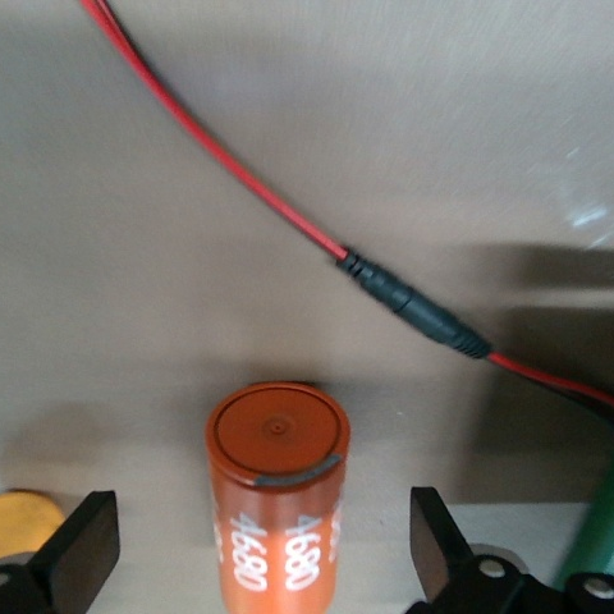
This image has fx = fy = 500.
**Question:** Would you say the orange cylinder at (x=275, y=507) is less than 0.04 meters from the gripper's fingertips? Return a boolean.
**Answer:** true

